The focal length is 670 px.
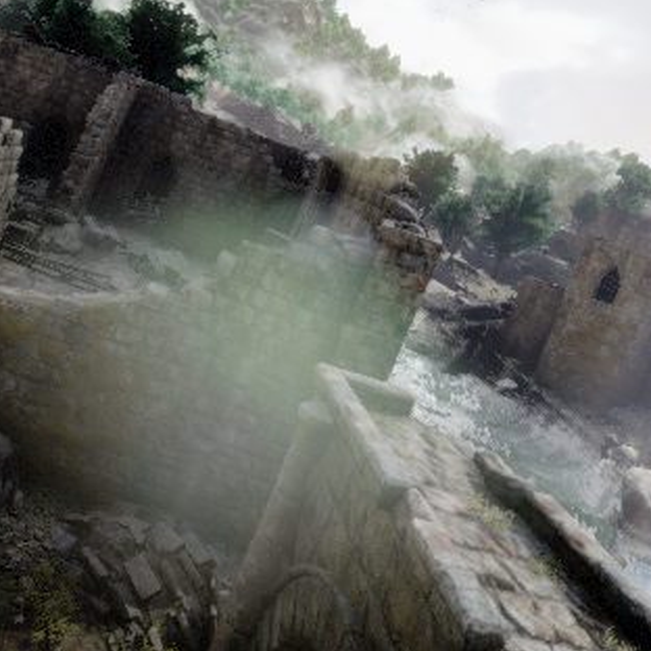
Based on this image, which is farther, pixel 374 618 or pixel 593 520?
pixel 593 520

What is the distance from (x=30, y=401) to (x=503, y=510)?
382 inches

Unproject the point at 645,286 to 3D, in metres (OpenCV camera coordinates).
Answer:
(22.24, -2.90, 45.90)

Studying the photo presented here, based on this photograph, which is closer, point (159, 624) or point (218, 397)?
point (159, 624)

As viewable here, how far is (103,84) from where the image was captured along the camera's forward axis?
30.5 meters

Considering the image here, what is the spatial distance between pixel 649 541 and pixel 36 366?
93.4ft

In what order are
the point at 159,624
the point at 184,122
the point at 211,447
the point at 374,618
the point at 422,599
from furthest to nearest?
the point at 184,122 > the point at 211,447 > the point at 159,624 > the point at 374,618 > the point at 422,599

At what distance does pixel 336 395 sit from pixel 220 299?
519 centimetres

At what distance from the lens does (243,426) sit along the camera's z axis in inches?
585

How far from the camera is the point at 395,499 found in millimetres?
7501

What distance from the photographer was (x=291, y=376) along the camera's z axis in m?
14.7

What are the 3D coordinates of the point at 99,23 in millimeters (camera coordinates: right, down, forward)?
(-15493, -20579, 42916)

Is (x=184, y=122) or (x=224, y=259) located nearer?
(x=224, y=259)

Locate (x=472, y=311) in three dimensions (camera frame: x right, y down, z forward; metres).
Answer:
(13.25, -1.61, 60.45)

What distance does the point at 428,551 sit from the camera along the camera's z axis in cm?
631

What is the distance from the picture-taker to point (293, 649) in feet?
29.9

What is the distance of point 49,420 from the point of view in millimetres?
14275

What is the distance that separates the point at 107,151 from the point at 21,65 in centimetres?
604

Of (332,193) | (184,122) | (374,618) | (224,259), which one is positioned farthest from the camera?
(184,122)

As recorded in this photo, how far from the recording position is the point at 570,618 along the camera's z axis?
6.87 m

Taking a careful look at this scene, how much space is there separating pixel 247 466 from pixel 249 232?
1982 centimetres

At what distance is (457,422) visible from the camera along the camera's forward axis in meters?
41.8

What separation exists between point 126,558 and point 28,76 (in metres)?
25.2
